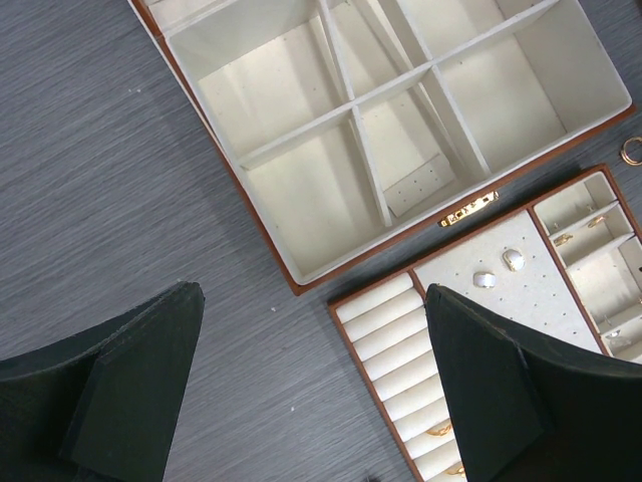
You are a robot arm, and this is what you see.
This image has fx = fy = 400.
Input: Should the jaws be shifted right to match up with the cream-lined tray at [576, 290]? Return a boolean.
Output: True
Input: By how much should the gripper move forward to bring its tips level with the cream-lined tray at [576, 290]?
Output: About 2.4 in
